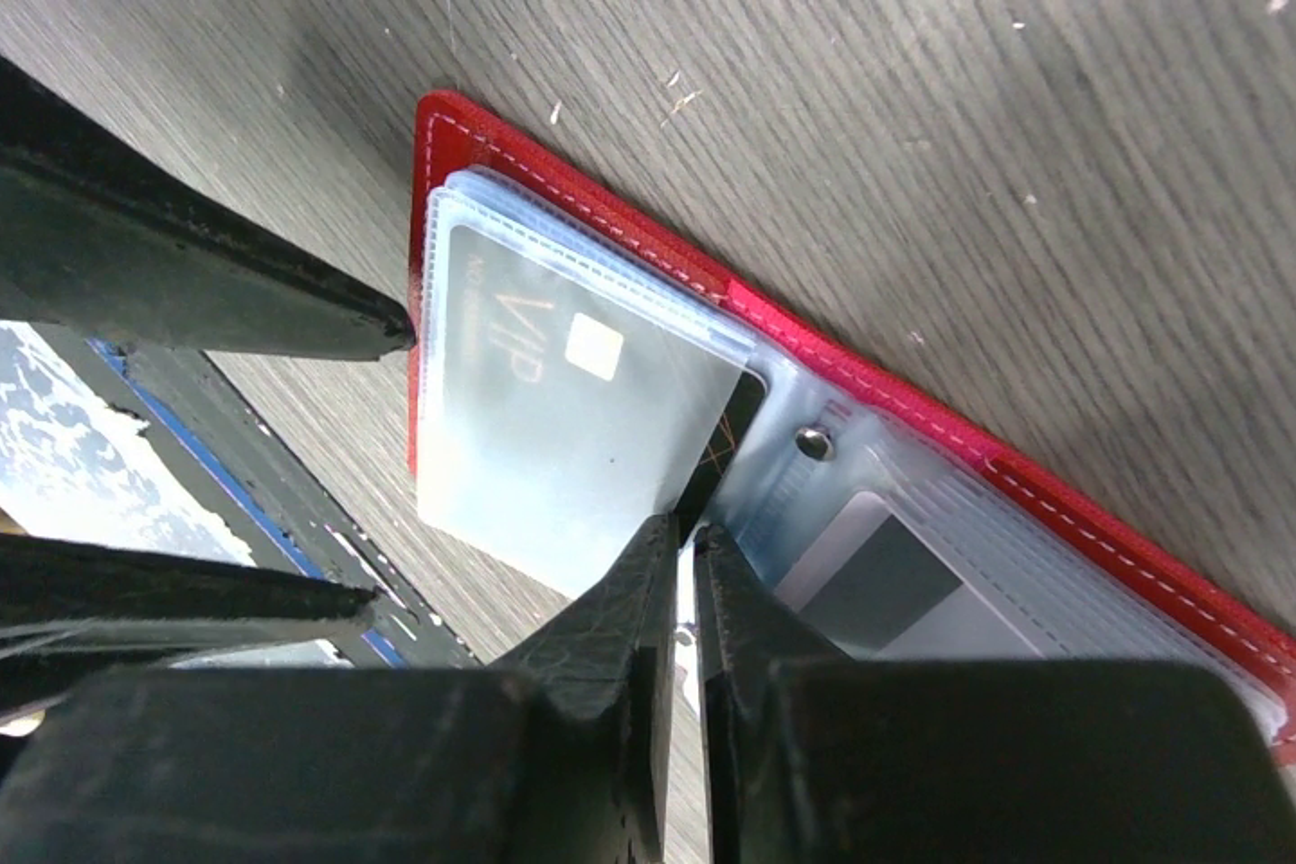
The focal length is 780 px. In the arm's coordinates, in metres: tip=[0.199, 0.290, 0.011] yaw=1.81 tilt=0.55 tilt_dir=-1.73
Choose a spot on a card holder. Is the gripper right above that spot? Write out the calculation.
Card holder: pixel (1050, 557)
Going straight down, the gripper lands at: (694, 523)
Gap right in the image ≈ 0.060 m
Gap up in the image ≈ 0.031 m (as if seen from straight overhead; perspective puts the point's pixel below the landing spot)
Image right, in the arm's axes = (cos(yaw), sin(yaw)) = (cos(1.81), sin(1.81)) = (-0.237, 0.972)
Image up, in the arm's axes = (-sin(yaw), cos(yaw)) = (-0.972, -0.237)
Move = gap right × image right + gap up × image up = 0.060 × (-0.237, 0.972) + 0.031 × (-0.972, -0.237) = (-0.044, 0.051) m
New position = tip + move = (0.199, 0.290) + (-0.044, 0.051) = (0.155, 0.341) m
Length of the move = √((-0.044)² + 0.051²) = 0.067 m
Lined up (within 0.02 m)? 0.067 ≥ 0.02, so no
